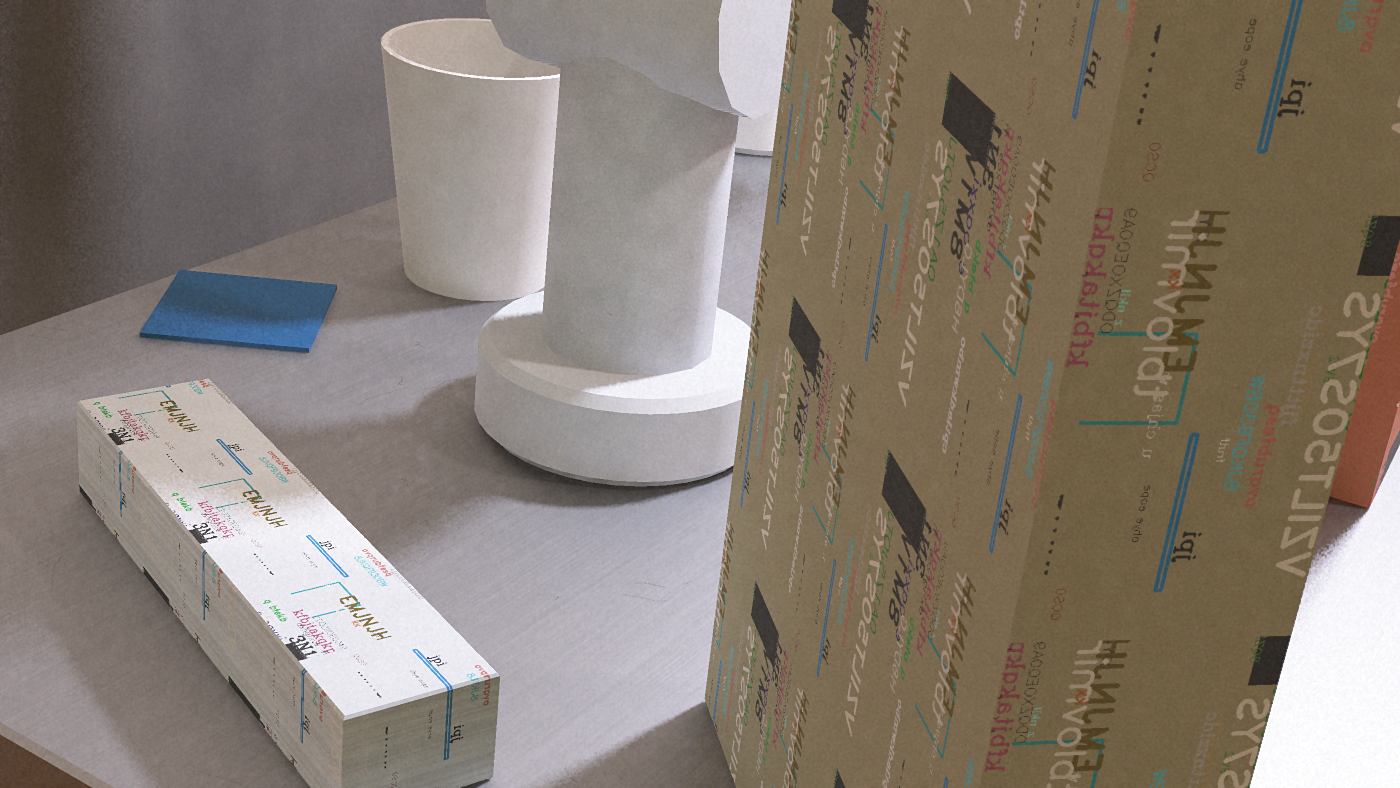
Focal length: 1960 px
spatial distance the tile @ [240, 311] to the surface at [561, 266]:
17.0 centimeters
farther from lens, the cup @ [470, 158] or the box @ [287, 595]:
The cup
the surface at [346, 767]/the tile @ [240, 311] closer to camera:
The surface at [346, 767]
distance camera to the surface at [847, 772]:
44.6 centimeters
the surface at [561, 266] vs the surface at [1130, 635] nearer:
The surface at [1130, 635]
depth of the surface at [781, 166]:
50.4 centimeters
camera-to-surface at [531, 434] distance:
70.0 centimeters
